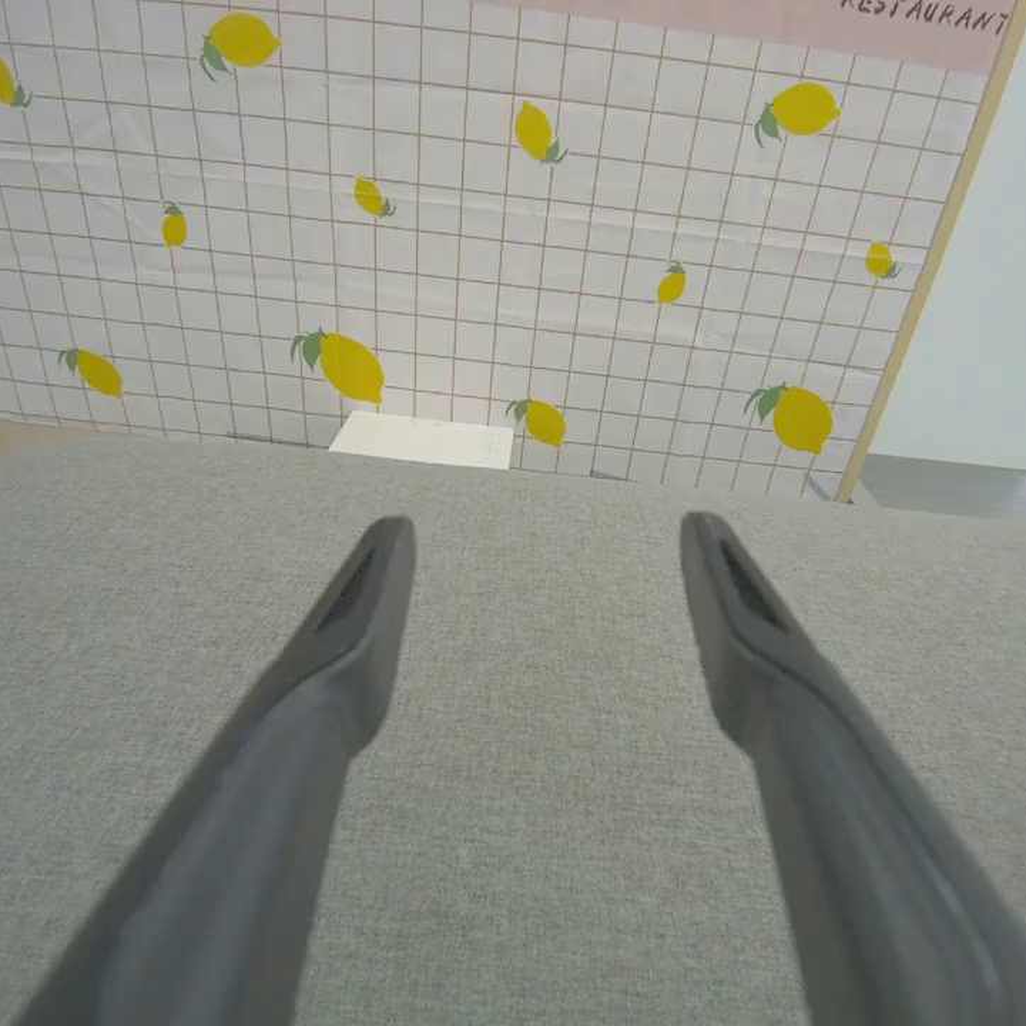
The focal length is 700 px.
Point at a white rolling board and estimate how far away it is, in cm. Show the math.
Location: (418, 439)
Endpoints: (340, 430), (510, 450)
Size in pixels = sqrt((510 - 340)^2 + (450 - 430)^2) = 171 px
Real size: about 22.0 cm
Distance = focal length * real size / size in pixels = 700 * 22.0 / 171 = 90.1 cm
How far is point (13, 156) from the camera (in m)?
0.778
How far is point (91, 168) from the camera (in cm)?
78.5
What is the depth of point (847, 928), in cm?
6.2
